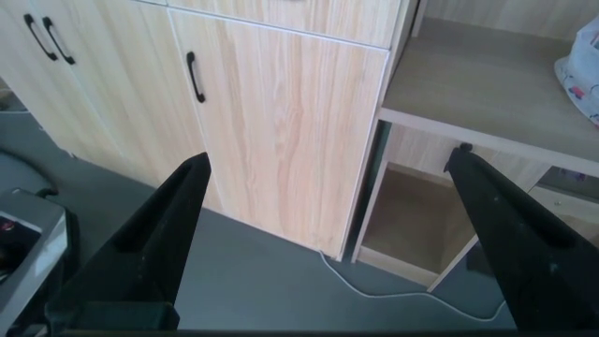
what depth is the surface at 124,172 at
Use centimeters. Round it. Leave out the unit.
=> 124
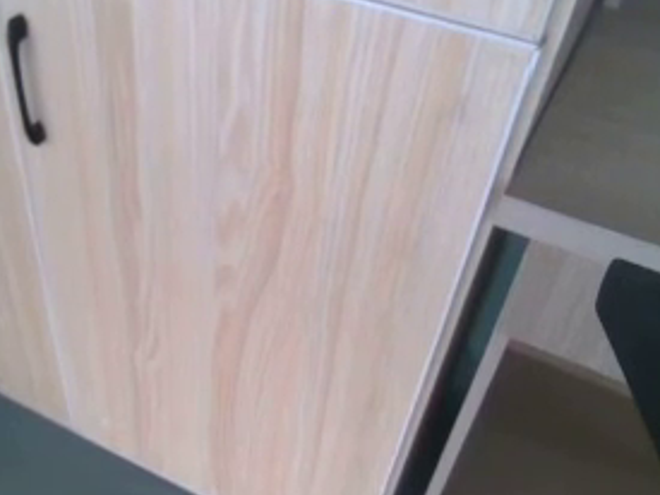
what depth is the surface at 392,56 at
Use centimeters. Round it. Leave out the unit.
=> 55
